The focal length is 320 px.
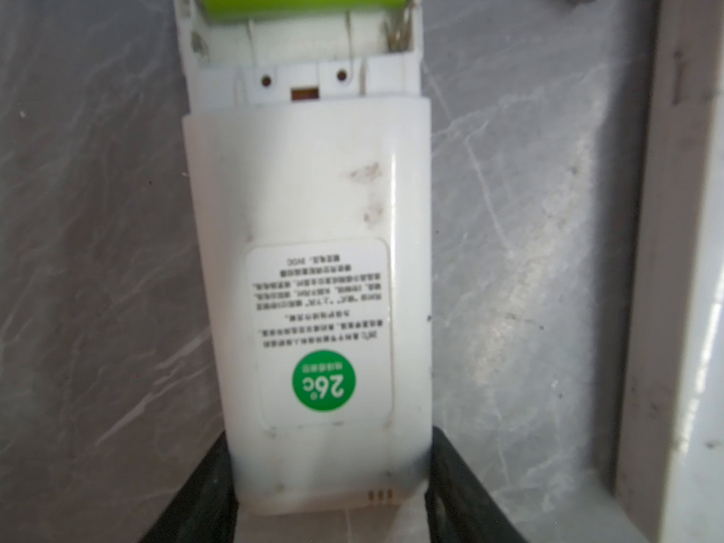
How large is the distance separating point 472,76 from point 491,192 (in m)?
0.03

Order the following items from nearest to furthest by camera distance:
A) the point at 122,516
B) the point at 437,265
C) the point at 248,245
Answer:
the point at 248,245
the point at 437,265
the point at 122,516

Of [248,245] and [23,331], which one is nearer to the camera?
[248,245]

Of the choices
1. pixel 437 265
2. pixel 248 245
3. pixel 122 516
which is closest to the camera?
pixel 248 245

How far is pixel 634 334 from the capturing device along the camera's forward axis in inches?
3.43

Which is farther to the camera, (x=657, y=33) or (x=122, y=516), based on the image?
(x=122, y=516)

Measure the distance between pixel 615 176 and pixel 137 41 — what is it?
0.415 feet

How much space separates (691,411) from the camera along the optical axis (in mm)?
77

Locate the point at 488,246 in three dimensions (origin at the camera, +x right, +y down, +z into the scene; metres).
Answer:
(0.033, -0.006, 0.087)

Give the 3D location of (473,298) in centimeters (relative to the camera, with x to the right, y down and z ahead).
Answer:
(3.0, 0.7, 9.1)

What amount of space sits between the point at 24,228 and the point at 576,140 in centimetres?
15.9

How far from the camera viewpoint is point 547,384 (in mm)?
95

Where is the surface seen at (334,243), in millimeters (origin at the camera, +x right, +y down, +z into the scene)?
(-6, -6, 69)

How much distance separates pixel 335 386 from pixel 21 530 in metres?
0.16

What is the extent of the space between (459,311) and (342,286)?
0.04 metres

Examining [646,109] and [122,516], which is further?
[122,516]

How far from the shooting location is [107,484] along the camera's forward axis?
0.11m

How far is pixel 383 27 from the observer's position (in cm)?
7.1

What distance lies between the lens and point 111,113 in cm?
8.3

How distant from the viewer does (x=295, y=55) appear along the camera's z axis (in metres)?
0.07

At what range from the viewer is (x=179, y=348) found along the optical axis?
98mm

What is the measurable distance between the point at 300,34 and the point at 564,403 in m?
0.11

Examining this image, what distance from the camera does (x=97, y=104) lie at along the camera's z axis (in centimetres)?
8.2
